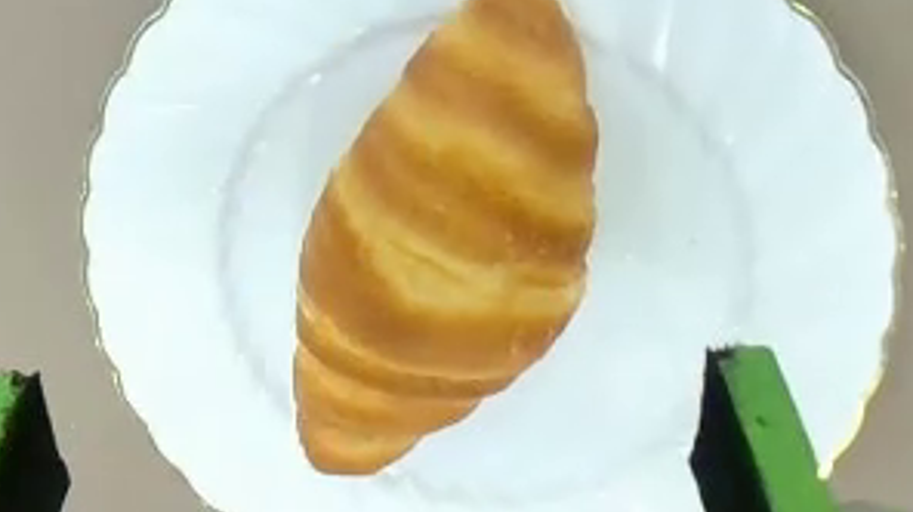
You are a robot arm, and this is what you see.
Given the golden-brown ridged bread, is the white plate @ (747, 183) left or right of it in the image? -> Right.
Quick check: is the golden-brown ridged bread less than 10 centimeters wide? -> Yes.
